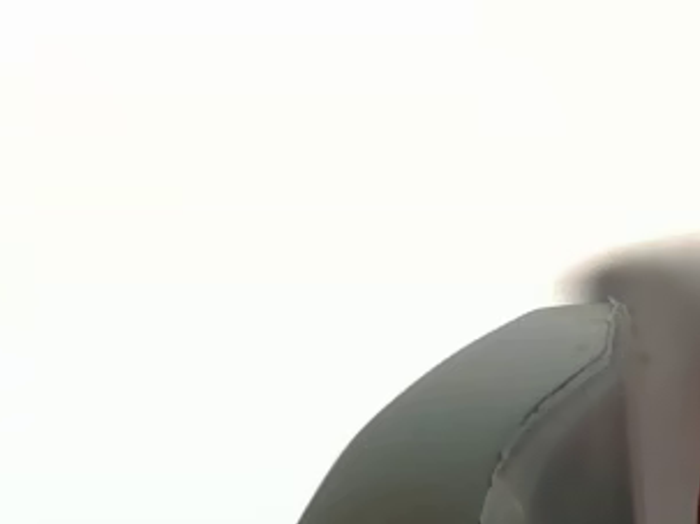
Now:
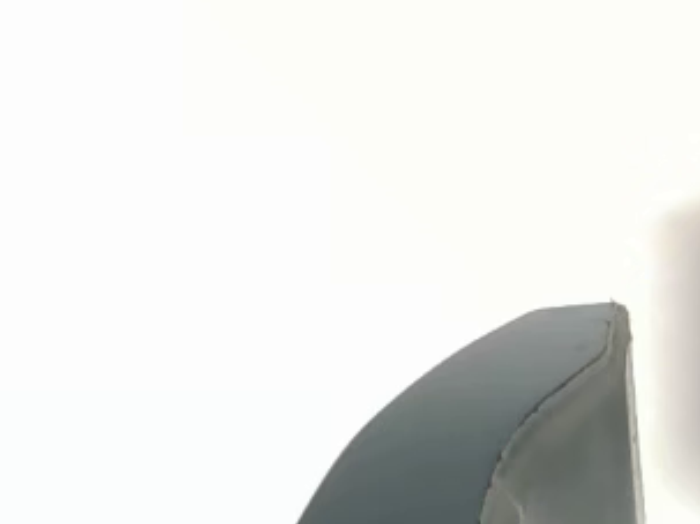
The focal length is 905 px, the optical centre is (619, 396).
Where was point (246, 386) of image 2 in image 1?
out of view
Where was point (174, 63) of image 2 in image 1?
out of view
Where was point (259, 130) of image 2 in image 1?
out of view
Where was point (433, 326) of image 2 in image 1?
out of view
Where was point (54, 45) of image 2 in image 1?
out of view
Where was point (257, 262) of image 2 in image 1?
out of view
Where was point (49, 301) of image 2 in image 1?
out of view
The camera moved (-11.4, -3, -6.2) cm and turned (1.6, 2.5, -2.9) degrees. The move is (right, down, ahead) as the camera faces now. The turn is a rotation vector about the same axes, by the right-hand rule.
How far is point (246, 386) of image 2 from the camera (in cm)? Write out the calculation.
In image 1: out of view, so can't triangulate
Estimated depth ≈ 26.4 cm
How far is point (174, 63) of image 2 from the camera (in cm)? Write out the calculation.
In image 1: out of view, so can't triangulate
Estimated depth ≈ 21.4 cm
